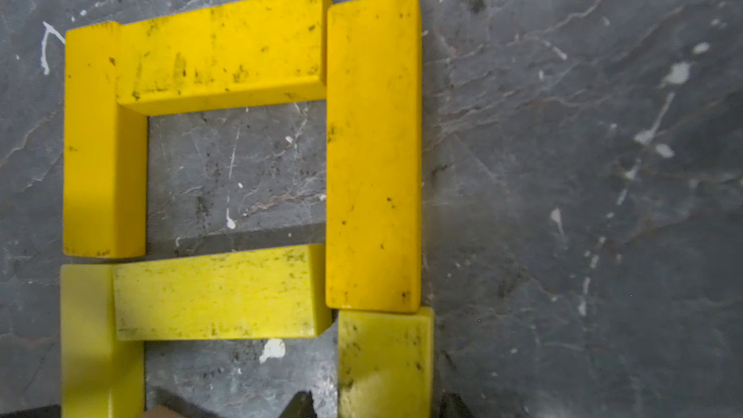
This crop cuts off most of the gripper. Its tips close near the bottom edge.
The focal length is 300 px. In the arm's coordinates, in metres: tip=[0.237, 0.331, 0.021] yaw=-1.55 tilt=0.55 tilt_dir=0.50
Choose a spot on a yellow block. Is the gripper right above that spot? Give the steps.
Yellow block: pixel (100, 362)
Spot straight below the gripper: (382, 406)
Offset right in the image ≈ -0.116 m
Offset up in the image ≈ 0.001 m
Image right, in the arm's axes = (cos(yaw), sin(yaw)) = (cos(-1.55), sin(-1.55)) = (0.021, -1.000)
Image up, in the arm's axes = (-sin(yaw), cos(yaw)) = (1.000, 0.021)
Move = offset right · image right + offset up · image up = -0.116 · (0.021, -1.000) + 0.001 · (1.000, 0.021) = (-0.001, 0.116) m
Target = tip + move = (0.237, 0.331) + (-0.001, 0.116) = (0.236, 0.447) m
Length of the move = √((-0.001)² + 0.116²) = 0.116 m
Lined up (within 0.02 m)? 0.116 ≥ 0.02, so no
